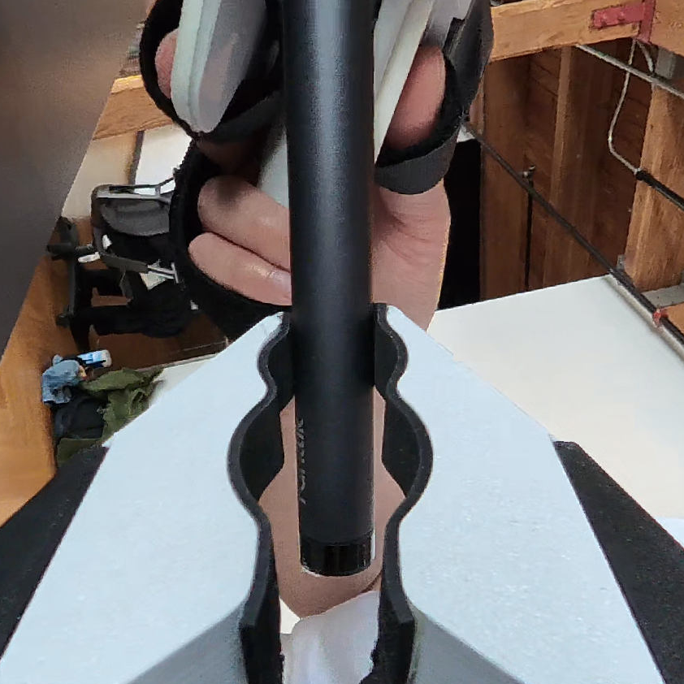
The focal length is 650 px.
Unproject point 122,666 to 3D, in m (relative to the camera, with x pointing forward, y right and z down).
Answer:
(0.064, -0.022, 0.033)

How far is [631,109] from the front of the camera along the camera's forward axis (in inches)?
156.03

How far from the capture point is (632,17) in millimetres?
2819

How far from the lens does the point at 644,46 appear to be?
3039mm

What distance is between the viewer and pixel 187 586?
0.239 feet

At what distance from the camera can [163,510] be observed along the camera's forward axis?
0.272 feet

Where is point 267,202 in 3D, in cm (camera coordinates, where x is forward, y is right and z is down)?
(19.9, -2.2, -4.1)

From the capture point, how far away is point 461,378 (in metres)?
0.11

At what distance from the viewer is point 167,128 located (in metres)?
4.47

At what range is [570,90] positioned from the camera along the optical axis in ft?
13.64

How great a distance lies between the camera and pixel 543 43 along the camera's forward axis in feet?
9.27
